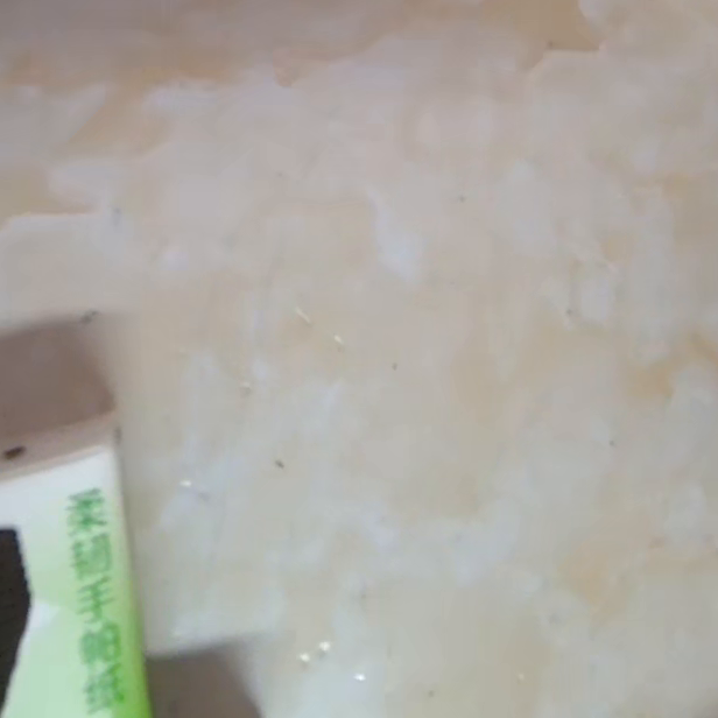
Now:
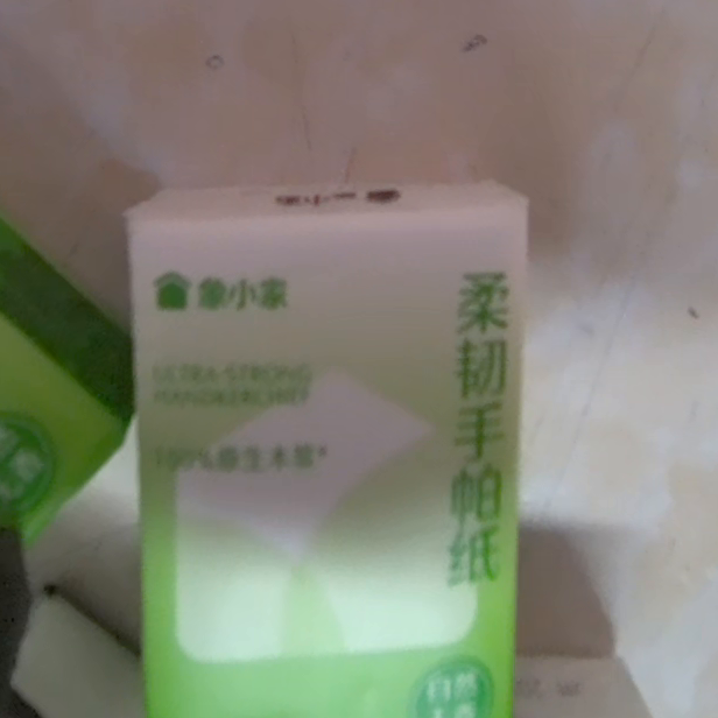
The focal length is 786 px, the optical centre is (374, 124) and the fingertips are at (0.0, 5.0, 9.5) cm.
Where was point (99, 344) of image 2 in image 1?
out of view
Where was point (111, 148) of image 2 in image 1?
out of view
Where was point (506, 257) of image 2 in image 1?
[99, 477]
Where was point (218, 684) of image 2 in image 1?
out of view
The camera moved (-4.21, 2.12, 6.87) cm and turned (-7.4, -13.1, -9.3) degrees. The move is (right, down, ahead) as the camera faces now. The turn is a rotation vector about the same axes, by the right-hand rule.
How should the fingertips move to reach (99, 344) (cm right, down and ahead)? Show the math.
In image 1: out of view, so can't triangulate
Depth by eye ≈ 10.9 cm
Right of the camera ≈ -3.8 cm
Down from the camera ≈ 2.9 cm
From the fingertips = (right, down, depth) - fingertips = (-3.8, 2.9, 10.9) - (0.0, 5.0, 9.5) = (-3.8, -2.1, 1.4) cm
If I closed now, would that point be between the fingertips? no
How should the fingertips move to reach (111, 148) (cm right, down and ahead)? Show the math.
In image 1: out of view, so can't triangulate
Depth by eye ≈ 11.8 cm
Right of the camera = (x - centre x) * depth / focal length = (111 - 374) * 11.8 / 786 = -3.9 cm
Down from the camera = (y - centre y) * depth / focal length = (148 - 124) * 11.8 / 786 = 0.4 cm
From the fingertips = (right, down, depth) - fingertips = (-3.9, 0.4, 11.8) - (0.0, 5.0, 9.5) = (-3.9, -4.6, 2.3) cm
If I closed now, would that point be between the fingertips? no
